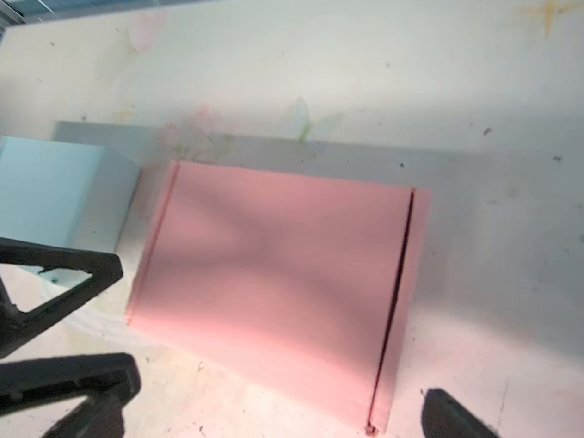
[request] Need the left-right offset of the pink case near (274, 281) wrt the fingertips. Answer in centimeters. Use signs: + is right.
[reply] +0.5
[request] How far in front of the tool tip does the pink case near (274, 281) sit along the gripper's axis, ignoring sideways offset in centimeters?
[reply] 7.1
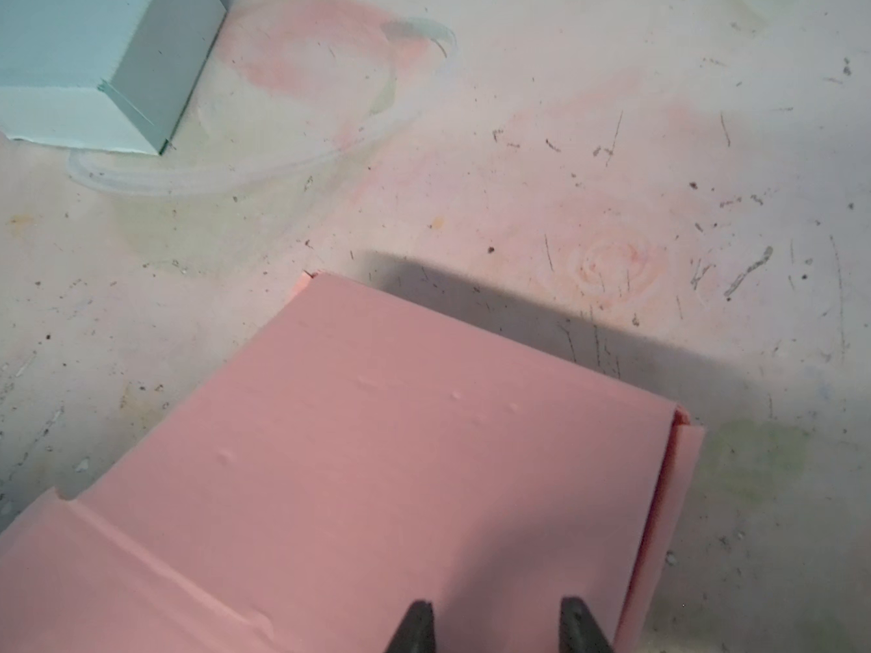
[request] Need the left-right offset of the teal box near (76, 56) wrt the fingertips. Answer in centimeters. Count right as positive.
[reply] -23.9
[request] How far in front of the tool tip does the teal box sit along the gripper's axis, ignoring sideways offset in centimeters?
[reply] 24.8
